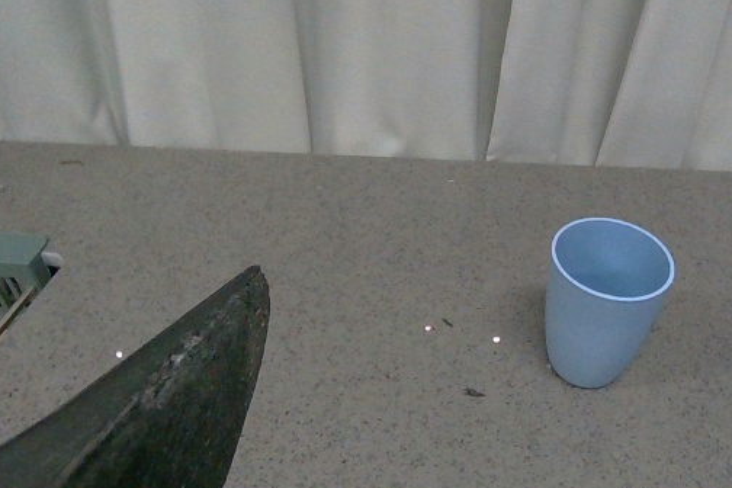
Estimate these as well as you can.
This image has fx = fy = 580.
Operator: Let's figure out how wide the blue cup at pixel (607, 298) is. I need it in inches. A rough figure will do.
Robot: about 3 inches
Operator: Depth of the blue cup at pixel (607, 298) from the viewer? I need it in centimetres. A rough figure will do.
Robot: about 34 centimetres
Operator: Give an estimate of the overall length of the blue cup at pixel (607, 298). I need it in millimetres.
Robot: about 116 millimetres
